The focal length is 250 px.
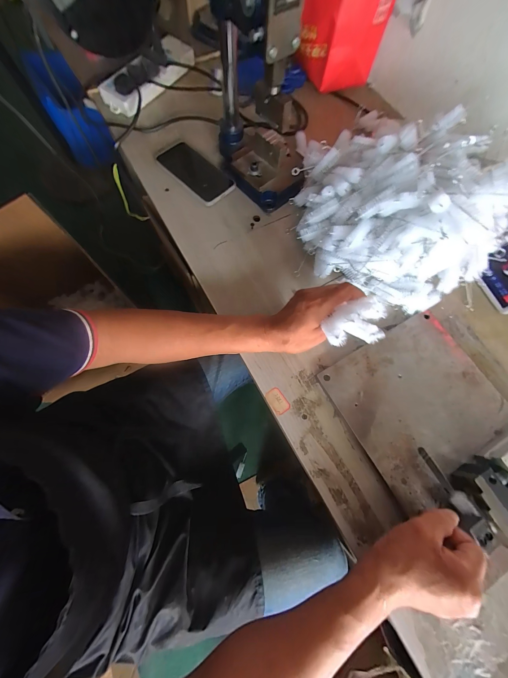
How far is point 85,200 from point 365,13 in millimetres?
1297

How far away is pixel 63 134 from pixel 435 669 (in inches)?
75.28

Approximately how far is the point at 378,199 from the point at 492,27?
37.2 cm

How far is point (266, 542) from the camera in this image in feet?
1.430

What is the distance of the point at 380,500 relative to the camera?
331 mm

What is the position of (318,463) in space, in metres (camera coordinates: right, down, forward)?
(0.089, 0.171, 0.345)

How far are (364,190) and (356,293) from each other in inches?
7.24

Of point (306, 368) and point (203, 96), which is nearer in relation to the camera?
point (306, 368)

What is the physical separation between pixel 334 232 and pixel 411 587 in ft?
1.390

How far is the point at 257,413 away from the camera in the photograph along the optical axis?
1083 millimetres

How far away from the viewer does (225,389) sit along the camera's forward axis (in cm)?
60.2

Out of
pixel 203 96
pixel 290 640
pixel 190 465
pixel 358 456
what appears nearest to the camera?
pixel 290 640

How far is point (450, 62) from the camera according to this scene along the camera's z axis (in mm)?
479

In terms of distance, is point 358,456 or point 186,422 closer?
point 358,456

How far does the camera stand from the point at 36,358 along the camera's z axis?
10.19 inches

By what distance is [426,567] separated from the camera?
0.250 meters

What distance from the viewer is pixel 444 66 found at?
19.58 inches

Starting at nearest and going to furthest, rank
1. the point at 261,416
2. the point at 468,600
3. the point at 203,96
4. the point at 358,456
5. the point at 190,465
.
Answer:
the point at 468,600, the point at 358,456, the point at 190,465, the point at 203,96, the point at 261,416

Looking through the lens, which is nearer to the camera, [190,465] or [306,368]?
[306,368]

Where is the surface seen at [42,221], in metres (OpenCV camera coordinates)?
(-0.694, -0.385, 0.824)

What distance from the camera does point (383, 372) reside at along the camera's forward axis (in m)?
0.381

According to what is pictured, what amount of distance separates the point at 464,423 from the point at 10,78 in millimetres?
1760

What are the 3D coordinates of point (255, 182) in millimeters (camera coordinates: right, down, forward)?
(2, -292, 468)
